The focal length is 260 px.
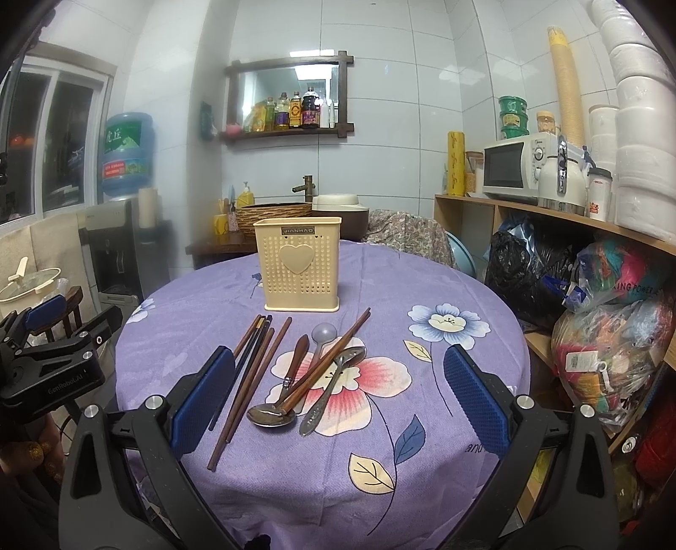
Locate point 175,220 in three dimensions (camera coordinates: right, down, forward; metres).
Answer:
(-0.782, -0.252, 1.051)

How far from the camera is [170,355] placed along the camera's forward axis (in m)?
0.300

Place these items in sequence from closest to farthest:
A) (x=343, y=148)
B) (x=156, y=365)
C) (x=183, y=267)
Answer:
1. (x=156, y=365)
2. (x=183, y=267)
3. (x=343, y=148)

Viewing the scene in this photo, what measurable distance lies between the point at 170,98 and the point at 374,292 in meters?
1.305

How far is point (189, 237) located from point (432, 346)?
3.789 feet

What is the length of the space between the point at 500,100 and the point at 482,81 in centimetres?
28.1

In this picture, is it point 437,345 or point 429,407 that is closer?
point 429,407

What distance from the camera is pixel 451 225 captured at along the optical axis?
1.481m

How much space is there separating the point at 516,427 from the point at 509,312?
45.0 centimetres

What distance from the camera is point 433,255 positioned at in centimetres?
105.8

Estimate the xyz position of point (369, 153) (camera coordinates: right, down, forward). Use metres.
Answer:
(0.172, -0.681, 1.369)

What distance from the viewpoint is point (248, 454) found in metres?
0.177

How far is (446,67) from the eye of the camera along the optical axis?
1172 mm

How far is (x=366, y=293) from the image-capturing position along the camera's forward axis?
0.520 metres

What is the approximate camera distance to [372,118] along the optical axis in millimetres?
1301

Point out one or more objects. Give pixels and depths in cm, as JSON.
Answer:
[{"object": "microwave", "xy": [513, 169], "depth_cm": 79.8}, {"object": "cream perforated utensil holder", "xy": [301, 265], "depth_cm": 42.0}, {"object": "wooden shelf", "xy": [549, 211], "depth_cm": 54.1}]

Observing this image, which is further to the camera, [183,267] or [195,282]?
[183,267]

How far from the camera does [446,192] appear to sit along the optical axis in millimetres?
1372
